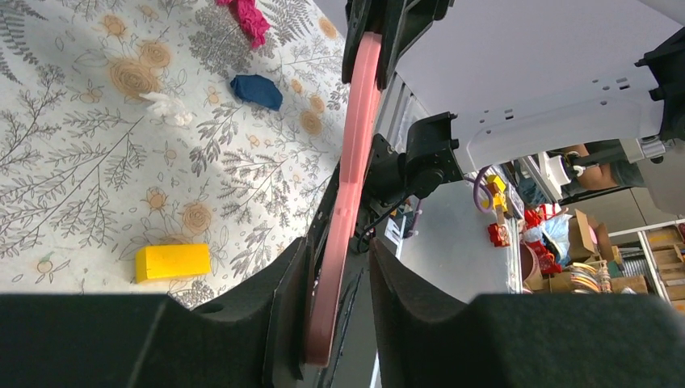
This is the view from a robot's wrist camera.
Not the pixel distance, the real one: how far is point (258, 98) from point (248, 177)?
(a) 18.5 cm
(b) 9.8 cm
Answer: (b) 9.8 cm
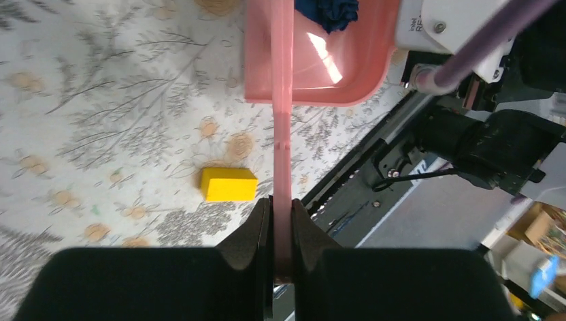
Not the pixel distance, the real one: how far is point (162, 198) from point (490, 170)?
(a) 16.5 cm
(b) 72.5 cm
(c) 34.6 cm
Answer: (c) 34.6 cm
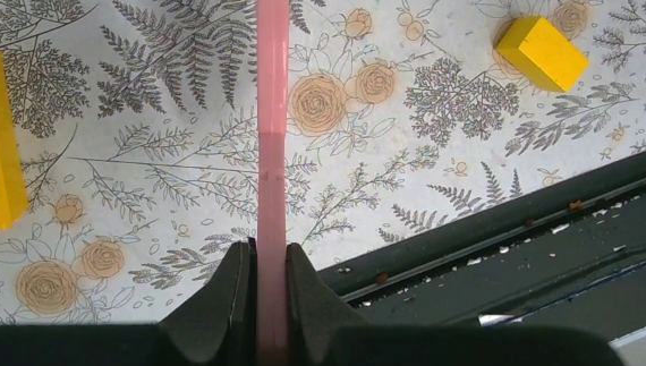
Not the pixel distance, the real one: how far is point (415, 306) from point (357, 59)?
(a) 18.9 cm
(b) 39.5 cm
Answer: (a) 18.9 cm
